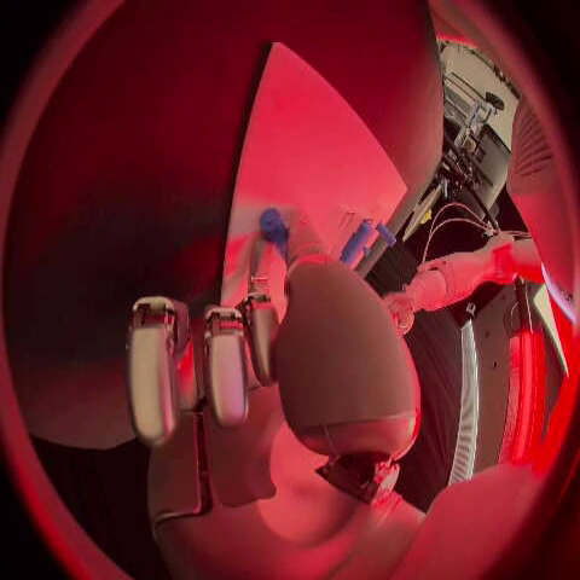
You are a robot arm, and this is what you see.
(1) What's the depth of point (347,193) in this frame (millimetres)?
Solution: Approximately 153 millimetres.
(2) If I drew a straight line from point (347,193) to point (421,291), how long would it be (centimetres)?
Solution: About 37.4 centimetres.
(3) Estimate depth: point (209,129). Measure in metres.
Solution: Its depth is about 0.052 metres.
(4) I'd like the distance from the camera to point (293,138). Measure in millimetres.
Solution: It's roughly 79 millimetres from the lens.
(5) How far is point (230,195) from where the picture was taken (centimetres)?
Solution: Around 8.2 centimetres.
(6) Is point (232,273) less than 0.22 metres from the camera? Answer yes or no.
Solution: Yes
